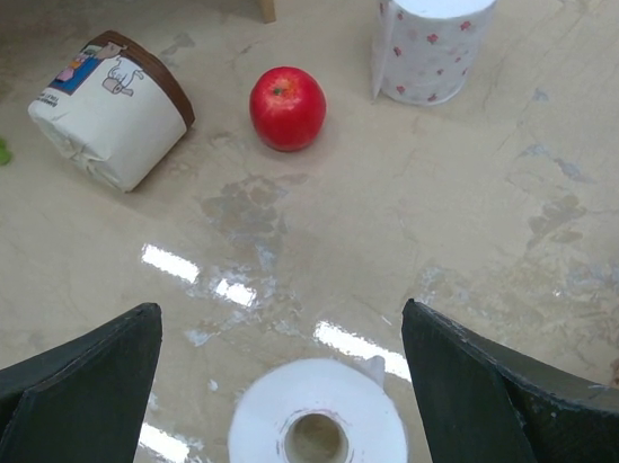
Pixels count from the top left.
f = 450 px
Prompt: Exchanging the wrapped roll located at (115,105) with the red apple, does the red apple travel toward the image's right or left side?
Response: left

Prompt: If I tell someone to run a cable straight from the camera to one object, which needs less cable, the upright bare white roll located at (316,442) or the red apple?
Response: the upright bare white roll

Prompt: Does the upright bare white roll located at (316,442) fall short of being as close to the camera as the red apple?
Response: no

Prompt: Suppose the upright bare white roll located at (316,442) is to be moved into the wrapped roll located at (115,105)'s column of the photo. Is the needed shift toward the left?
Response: yes

